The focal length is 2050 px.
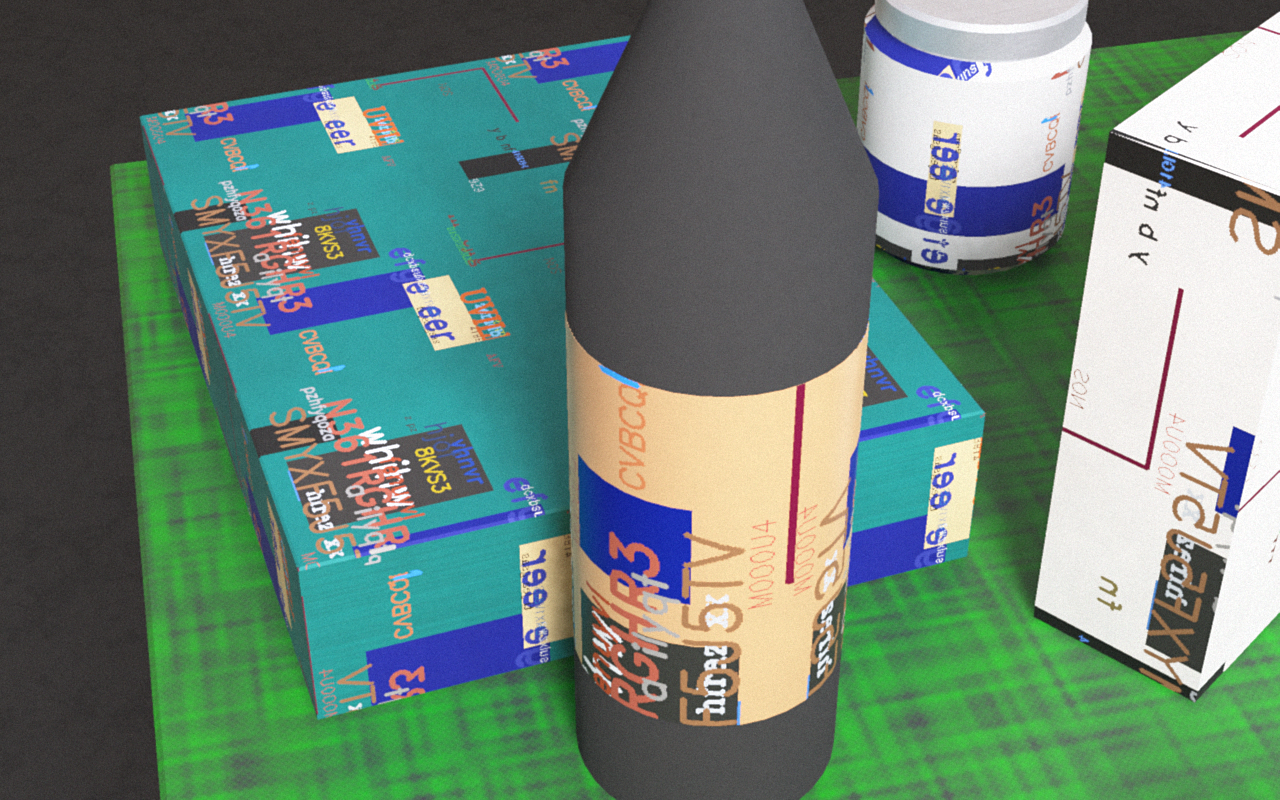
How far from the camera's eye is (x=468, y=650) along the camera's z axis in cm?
61.1

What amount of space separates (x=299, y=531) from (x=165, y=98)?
217.2 cm

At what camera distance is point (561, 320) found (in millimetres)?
669

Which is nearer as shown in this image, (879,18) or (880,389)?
(880,389)

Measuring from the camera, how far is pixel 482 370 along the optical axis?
0.647 metres

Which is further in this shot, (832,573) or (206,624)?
(206,624)

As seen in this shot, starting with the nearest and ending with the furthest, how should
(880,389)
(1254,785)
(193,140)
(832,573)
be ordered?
(832,573), (1254,785), (880,389), (193,140)

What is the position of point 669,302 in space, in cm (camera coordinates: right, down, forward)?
(0.7, -2.2, 47.1)

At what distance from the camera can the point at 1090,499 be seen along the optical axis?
1.979ft

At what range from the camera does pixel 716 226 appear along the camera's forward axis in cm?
46.1

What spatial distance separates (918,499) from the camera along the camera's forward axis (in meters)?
0.642

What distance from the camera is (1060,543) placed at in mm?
620

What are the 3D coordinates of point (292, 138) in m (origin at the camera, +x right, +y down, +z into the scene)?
(-0.130, -0.098, 0.765)

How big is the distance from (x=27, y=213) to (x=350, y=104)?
1.749 metres

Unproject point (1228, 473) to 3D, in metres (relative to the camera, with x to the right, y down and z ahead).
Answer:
(0.162, 0.020, 0.564)

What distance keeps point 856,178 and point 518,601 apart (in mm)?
192

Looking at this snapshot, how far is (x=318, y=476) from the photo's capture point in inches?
23.77

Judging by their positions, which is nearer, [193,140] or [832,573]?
[832,573]

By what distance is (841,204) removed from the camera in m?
0.471

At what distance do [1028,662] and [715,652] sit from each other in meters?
0.137

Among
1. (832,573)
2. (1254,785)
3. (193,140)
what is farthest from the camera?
(193,140)

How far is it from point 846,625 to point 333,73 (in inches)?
85.68

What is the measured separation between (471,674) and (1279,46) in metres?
0.297
